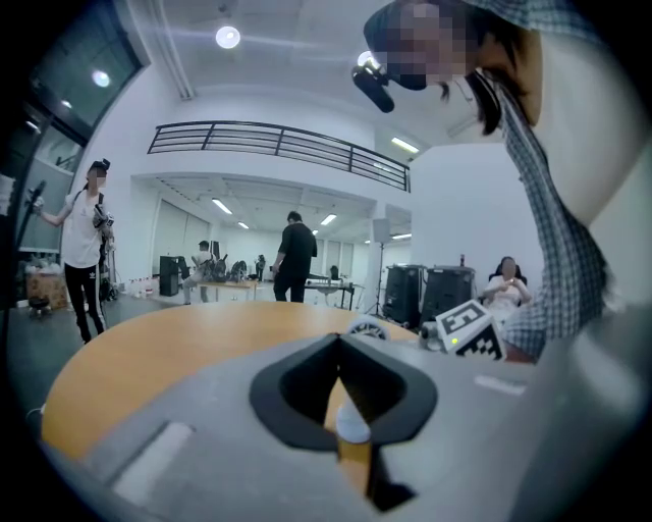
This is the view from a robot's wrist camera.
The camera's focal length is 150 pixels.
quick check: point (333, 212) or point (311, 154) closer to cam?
Point (311, 154).
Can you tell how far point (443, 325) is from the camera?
0.16 m.
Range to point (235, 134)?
2.07 m.
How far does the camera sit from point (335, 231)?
4.79 m.
